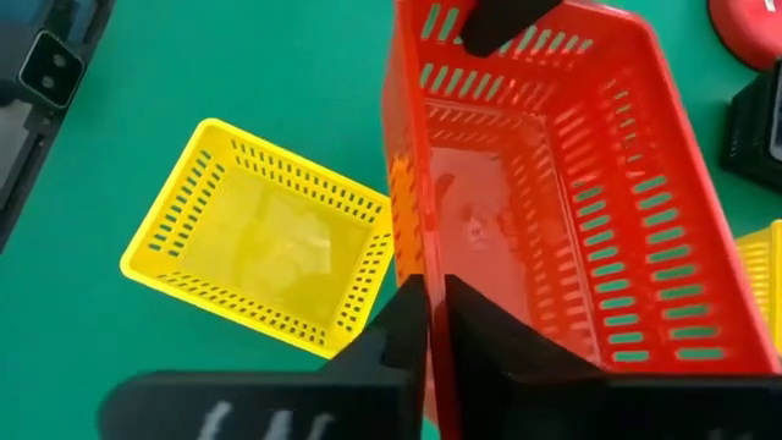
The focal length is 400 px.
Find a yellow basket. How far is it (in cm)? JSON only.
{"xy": [262, 243], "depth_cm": 30.9}
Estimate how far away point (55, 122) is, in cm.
29.7
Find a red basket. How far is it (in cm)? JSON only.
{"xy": [555, 202], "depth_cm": 18.4}
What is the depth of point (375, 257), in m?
0.292
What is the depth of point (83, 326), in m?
0.281
